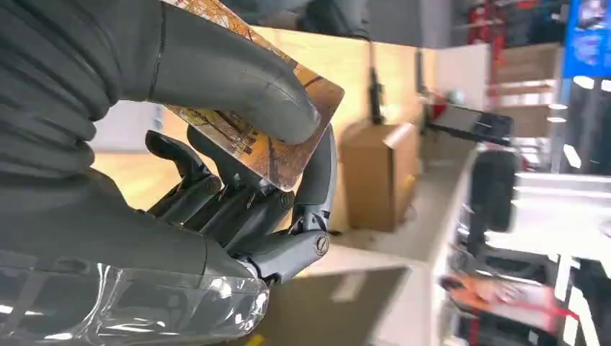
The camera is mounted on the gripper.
**Camera-to-point at (331, 259) range in meters? Format: JSON**
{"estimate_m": 0.525}

